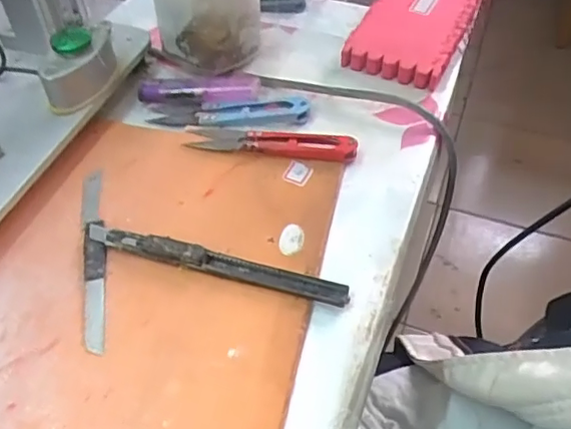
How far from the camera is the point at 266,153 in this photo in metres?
0.338

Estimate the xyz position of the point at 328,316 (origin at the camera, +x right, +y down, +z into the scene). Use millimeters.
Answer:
(20, 49, 275)

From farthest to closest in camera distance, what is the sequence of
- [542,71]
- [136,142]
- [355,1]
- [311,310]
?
[542,71] → [355,1] → [136,142] → [311,310]

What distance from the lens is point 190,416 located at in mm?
241

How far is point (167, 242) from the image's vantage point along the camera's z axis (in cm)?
28.9

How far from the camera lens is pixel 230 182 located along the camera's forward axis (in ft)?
1.073

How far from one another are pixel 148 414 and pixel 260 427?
0.048 m

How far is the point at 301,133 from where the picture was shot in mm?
347

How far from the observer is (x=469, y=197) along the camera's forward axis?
1.311 metres

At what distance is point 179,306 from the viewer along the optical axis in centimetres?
27.5

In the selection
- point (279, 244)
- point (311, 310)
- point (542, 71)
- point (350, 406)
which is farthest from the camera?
point (542, 71)

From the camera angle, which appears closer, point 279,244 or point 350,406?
point 350,406

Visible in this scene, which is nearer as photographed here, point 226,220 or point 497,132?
point 226,220

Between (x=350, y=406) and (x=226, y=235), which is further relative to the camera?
(x=226, y=235)

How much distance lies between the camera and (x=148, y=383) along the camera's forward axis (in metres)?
0.251

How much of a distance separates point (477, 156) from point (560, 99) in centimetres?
51.3

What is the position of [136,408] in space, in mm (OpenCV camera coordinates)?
(-63, 82, 244)

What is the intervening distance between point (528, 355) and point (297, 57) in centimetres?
24.0

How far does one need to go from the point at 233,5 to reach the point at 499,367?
0.872ft

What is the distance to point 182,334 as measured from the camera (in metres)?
0.266

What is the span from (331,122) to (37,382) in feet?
0.729

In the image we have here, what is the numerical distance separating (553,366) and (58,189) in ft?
0.927

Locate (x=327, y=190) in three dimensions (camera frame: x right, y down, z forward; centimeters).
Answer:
(2.3, -1.3, 32.3)
